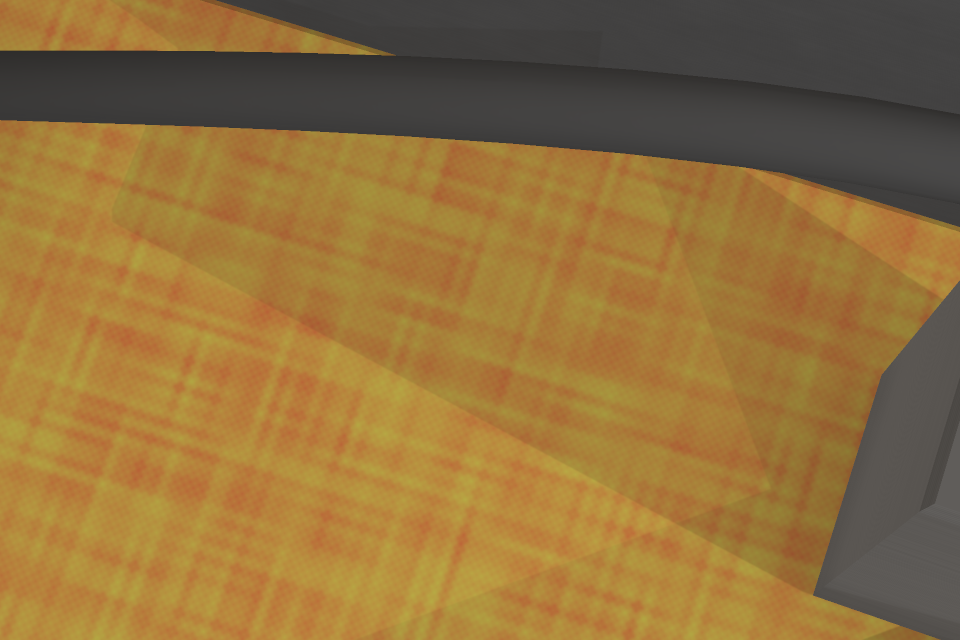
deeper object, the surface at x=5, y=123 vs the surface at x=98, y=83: the surface at x=5, y=123
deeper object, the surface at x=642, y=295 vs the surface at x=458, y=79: the surface at x=642, y=295
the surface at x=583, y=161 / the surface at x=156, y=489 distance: 0.137 m
